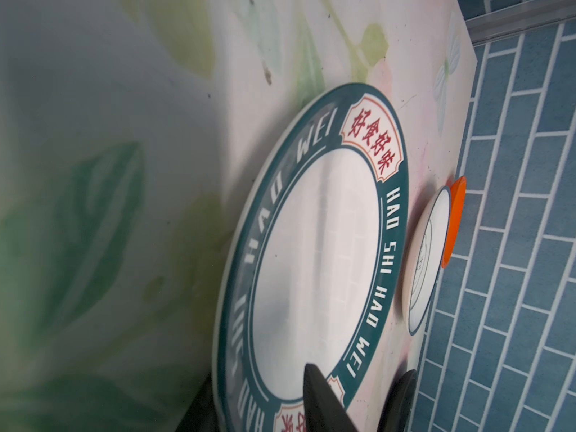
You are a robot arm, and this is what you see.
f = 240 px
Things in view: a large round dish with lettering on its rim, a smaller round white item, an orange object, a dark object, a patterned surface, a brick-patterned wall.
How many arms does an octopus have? An octopus has eight arms.
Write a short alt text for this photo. A white plate with a lettered teal rim sits on a leaf-patterned surface near a blue brick-patterned wall.
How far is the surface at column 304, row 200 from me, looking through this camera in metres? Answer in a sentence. Relative to the camera, the surface at column 304, row 200 sits at a depth of 0.115 m.
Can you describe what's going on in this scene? A plate with a teal rim reading "HAO SHI HAO WEI" and red Chinese characters lies on a pale surface printed with green leaves. Behind it are a smaller round white item with dark rings, an orange object and a dark object, next to a blue brick-patterned wall. Dark gripper tips reach in from the bottom edge.
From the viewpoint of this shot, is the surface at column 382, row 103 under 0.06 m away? No.
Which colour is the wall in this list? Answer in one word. Blue
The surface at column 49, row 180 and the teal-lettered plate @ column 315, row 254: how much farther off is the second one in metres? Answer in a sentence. With the surface at column 49, row 180 set to zero depth, the teal-lettered plate @ column 315, row 254 sits at 0.084 m.
